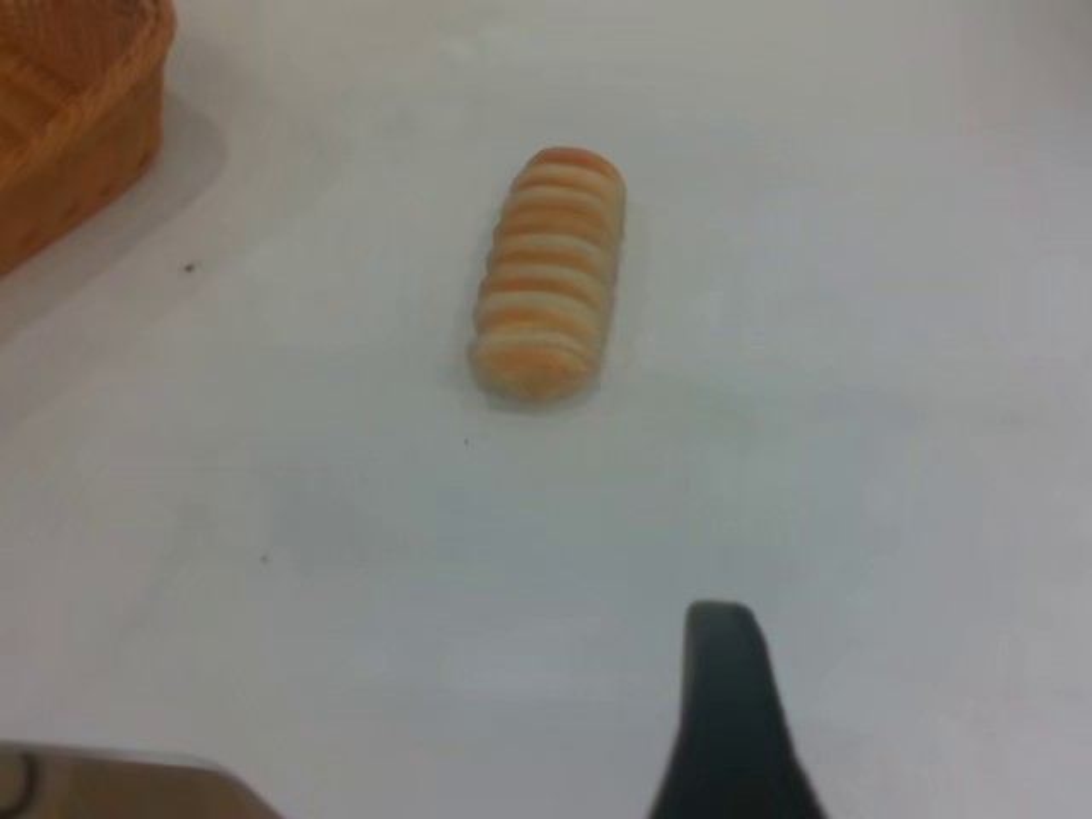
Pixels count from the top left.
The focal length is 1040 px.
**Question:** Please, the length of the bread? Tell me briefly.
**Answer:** 13.5 centimeters, roughly.

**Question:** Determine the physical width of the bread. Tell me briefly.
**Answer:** Close to 6.4 centimeters.

